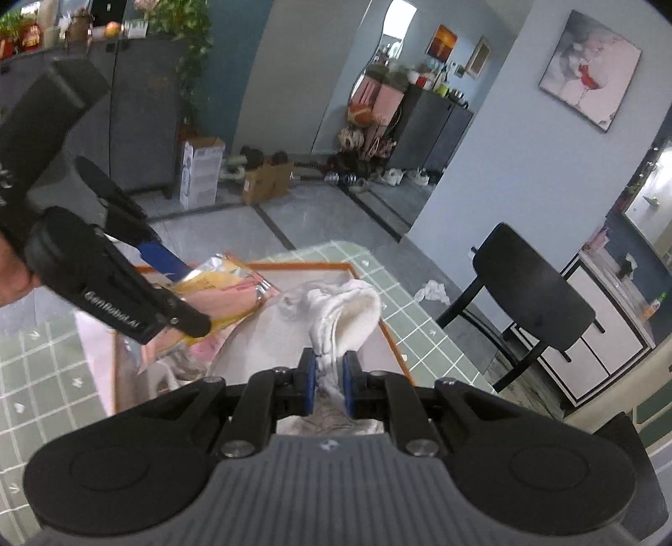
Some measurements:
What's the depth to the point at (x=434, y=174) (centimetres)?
Approximately 352.7 centimetres
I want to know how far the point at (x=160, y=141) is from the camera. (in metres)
Approximately 1.391 metres
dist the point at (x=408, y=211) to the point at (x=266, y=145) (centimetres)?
Approximately 131.6 centimetres
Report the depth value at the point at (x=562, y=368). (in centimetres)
Approximately 154.8 centimetres
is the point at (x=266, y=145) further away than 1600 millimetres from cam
Yes
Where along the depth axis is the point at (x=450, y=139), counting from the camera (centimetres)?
Approximately 322.9 centimetres
